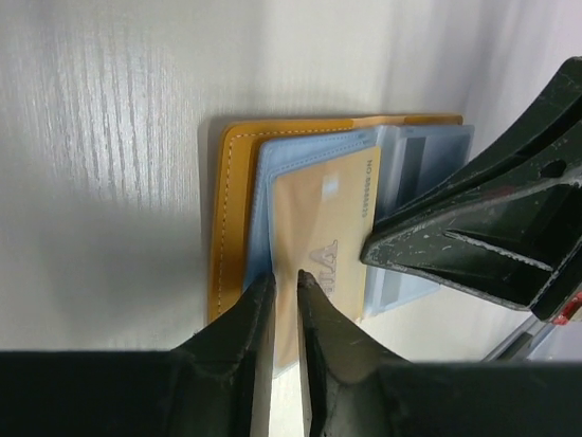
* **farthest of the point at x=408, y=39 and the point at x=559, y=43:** The point at x=559, y=43
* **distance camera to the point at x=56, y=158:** 9.8 cm
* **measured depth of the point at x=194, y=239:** 13.2 cm
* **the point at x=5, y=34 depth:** 8.5 cm
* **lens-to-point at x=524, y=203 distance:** 17.4 cm
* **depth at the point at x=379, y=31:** 16.4 cm
